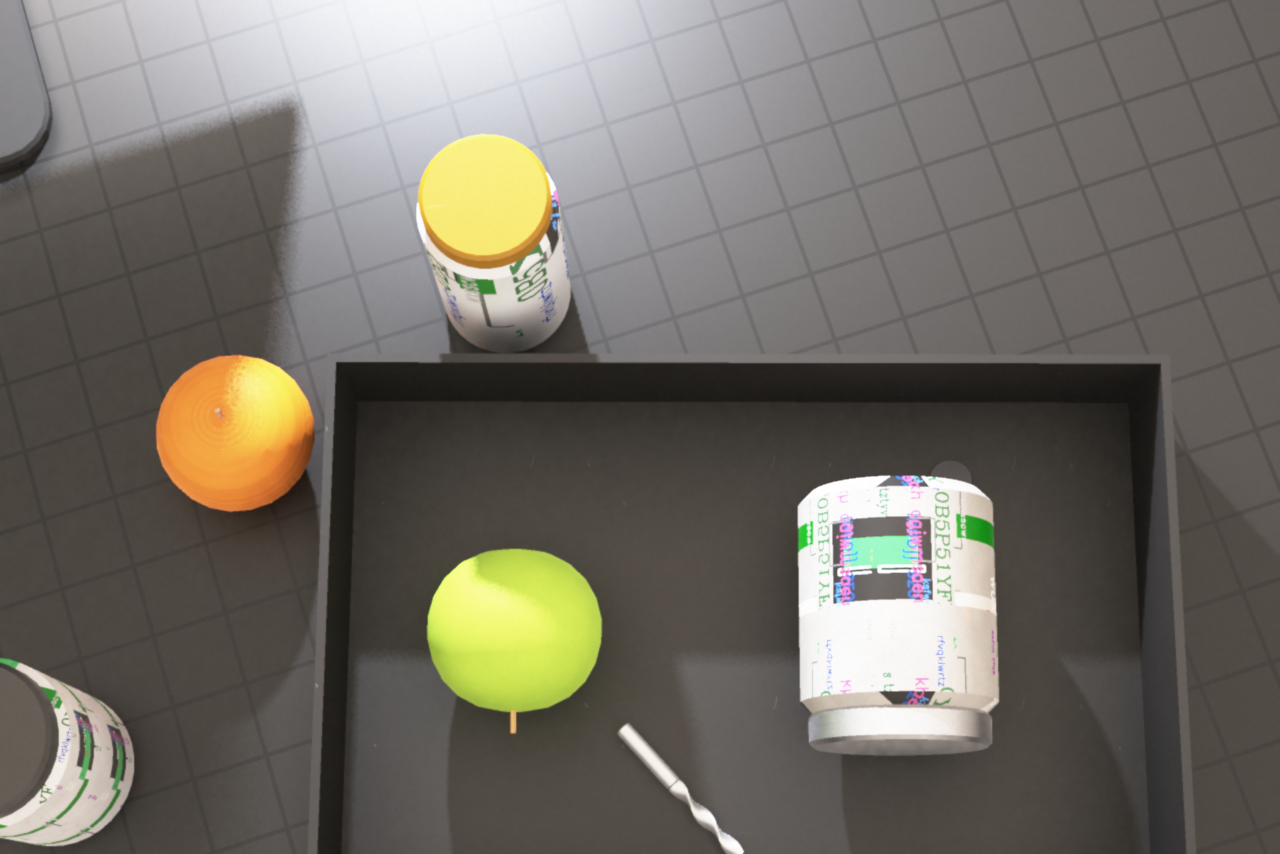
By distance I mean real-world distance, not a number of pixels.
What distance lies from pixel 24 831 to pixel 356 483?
0.746ft

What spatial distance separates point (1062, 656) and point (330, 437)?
0.355m

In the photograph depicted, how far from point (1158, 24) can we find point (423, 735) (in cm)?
50.8

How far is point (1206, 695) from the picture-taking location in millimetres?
1038

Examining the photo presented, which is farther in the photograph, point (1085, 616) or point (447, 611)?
point (1085, 616)

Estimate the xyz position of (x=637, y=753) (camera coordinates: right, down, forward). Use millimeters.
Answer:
(-1, 151, 1025)

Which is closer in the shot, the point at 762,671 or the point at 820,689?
the point at 820,689

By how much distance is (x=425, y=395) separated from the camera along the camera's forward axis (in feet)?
3.480

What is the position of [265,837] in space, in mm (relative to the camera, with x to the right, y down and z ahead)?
(-173, 190, 1027)

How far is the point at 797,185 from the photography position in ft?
3.606

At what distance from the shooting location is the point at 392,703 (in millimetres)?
1038

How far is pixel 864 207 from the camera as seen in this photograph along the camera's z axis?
1.096 m

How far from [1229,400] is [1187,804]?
0.217 m

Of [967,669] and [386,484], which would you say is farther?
[386,484]

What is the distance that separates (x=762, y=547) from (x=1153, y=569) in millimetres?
181

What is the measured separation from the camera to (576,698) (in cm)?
103.8

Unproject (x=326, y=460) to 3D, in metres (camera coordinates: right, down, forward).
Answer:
(-0.140, 0.015, 0.992)

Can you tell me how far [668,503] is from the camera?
1.059 meters

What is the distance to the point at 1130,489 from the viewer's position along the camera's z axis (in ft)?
3.472

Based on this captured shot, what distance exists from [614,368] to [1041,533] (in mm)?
221

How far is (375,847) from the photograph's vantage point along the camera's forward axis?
1.022 meters
